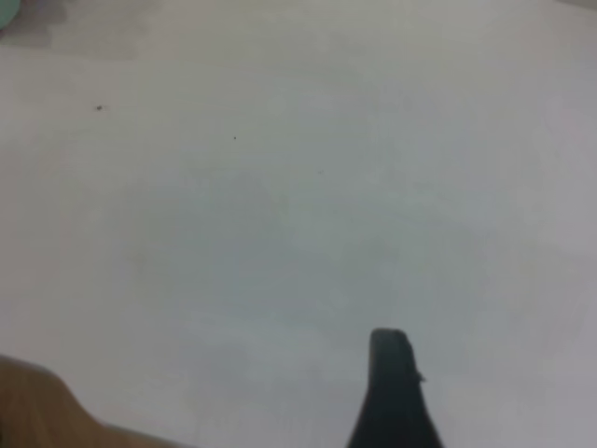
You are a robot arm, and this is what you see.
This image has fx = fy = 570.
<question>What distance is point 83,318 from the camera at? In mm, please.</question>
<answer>437 millimeters</answer>
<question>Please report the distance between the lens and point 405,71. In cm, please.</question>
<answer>60.1 centimeters</answer>
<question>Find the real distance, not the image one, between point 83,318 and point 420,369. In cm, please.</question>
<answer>26.1 centimeters</answer>
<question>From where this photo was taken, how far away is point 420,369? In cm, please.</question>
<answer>43.8 centimeters</answer>
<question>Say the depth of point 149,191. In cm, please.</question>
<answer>50.0 centimeters</answer>
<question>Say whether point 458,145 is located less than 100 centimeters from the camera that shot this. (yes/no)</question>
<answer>yes</answer>
